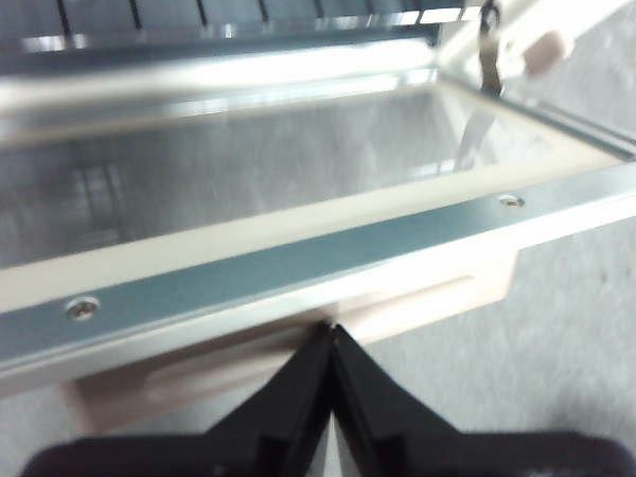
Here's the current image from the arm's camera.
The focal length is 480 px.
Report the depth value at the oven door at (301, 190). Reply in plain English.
The oven door at (301, 190) sits 27.0 cm from the camera.
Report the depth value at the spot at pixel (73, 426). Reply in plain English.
The spot at pixel (73, 426) sits 23.3 cm from the camera.
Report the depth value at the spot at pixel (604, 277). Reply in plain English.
The spot at pixel (604, 277) sits 34.0 cm from the camera.
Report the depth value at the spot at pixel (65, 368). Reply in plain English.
The spot at pixel (65, 368) sits 10.4 cm from the camera.
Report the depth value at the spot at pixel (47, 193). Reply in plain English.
The spot at pixel (47, 193) sits 24.0 cm from the camera.
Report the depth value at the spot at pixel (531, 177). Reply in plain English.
The spot at pixel (531, 177) sits 16.7 cm from the camera.
